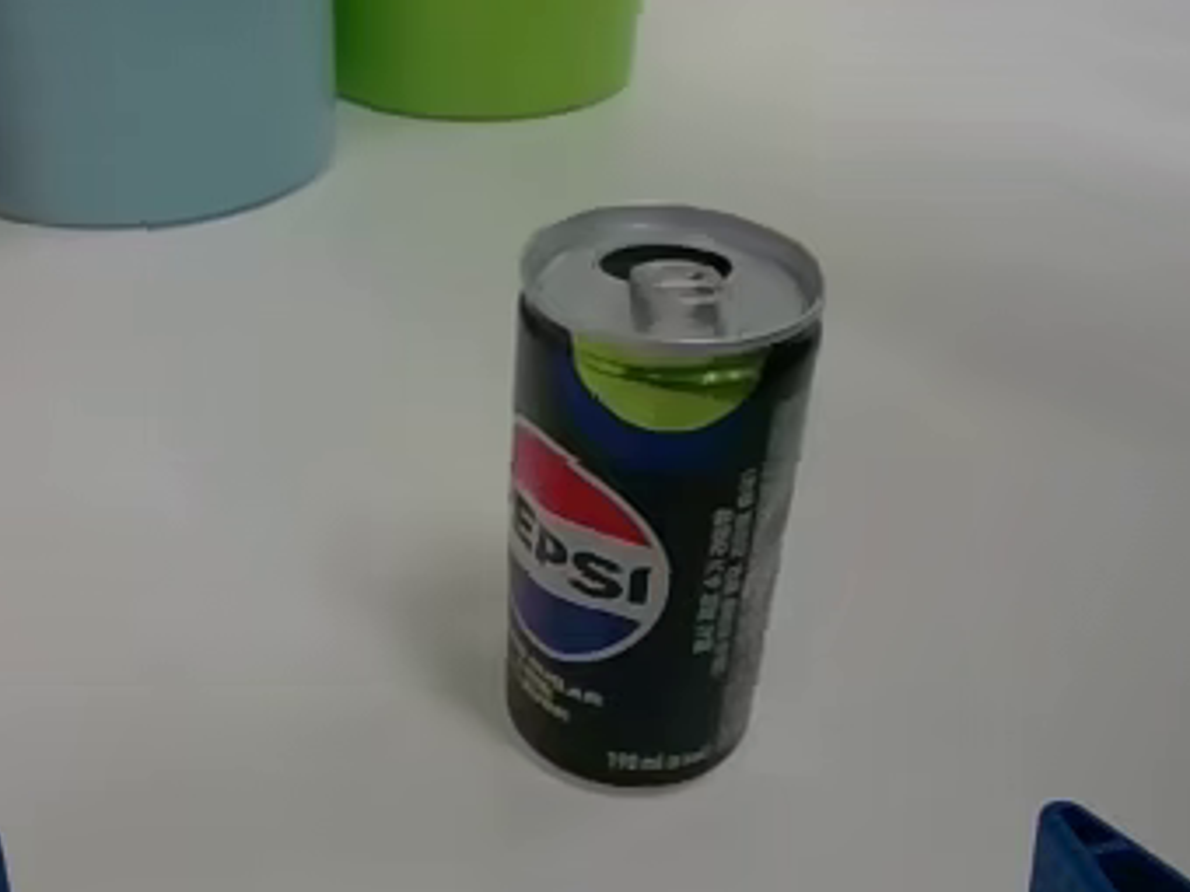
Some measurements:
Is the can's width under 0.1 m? yes
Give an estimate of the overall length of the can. 0.113 m
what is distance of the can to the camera 0.222 m
